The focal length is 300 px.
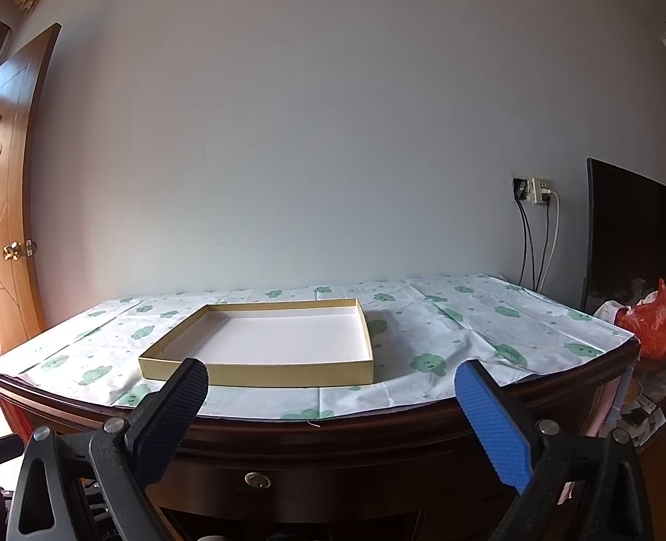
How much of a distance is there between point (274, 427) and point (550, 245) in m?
1.023

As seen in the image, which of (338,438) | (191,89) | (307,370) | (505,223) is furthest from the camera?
(505,223)

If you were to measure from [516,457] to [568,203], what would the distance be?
1161 mm

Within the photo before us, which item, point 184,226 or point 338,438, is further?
point 184,226

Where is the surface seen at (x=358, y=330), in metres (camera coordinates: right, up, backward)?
(0.042, -0.097, -0.480)

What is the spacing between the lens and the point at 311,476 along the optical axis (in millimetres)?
250

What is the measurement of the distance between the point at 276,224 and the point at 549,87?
1.124 m

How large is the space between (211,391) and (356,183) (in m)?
0.636

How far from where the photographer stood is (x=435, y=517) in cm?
25.5

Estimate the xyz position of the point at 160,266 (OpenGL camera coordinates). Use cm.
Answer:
(-51.1, 1.4, -78.5)

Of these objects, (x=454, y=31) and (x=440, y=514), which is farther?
(x=454, y=31)

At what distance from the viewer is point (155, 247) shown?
775 mm

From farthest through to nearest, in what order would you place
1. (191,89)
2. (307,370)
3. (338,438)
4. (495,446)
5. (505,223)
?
1. (505,223)
2. (191,89)
3. (307,370)
4. (338,438)
5. (495,446)

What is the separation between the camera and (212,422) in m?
0.252

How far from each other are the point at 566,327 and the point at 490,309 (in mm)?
166

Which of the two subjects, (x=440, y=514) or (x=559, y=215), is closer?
(x=440, y=514)

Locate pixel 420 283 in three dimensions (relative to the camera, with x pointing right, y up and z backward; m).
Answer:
(0.229, -0.034, -0.766)

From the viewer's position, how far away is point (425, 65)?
727mm

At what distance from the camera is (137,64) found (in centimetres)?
65.7

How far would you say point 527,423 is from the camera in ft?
0.206

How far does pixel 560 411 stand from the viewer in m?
0.242

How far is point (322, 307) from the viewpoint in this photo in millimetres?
566

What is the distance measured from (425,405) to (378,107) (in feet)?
2.502
